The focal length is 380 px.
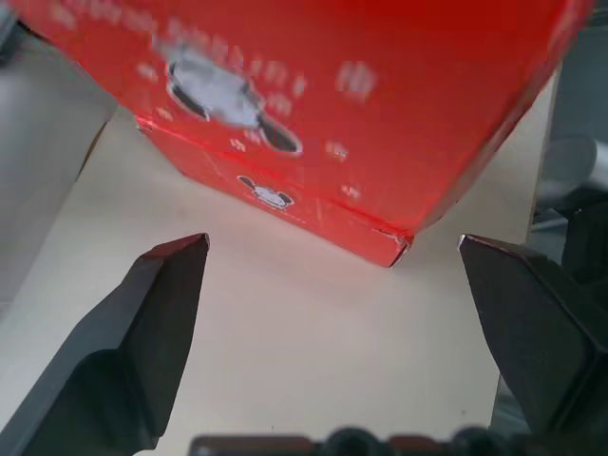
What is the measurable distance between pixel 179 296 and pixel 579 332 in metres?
0.076

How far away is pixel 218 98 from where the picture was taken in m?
0.152

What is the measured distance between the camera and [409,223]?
181 millimetres

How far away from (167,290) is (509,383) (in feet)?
0.249

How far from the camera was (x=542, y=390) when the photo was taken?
70mm

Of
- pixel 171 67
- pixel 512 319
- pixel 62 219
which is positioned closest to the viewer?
pixel 512 319

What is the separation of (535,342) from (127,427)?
0.078 m

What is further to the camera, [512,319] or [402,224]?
[402,224]

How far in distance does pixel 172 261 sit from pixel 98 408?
30 mm

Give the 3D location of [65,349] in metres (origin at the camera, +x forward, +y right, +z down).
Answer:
(0.061, -0.039, 0.020)

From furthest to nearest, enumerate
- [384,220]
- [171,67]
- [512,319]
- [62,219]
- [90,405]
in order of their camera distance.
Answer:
[62,219], [384,220], [171,67], [512,319], [90,405]

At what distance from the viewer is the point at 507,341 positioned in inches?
3.24

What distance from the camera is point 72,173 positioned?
33.3 cm

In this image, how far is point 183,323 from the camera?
0.085 metres

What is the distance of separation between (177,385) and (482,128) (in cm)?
9.6

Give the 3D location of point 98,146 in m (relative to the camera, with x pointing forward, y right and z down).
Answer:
(0.338, -0.187, -0.075)

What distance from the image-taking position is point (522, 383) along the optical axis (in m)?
0.077

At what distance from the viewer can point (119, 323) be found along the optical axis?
63mm

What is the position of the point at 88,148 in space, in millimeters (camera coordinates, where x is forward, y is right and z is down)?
(339, -197, -74)

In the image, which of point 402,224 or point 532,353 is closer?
point 532,353

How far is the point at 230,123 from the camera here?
0.170m

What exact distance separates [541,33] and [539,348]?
0.062 metres

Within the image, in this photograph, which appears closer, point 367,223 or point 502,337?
point 502,337
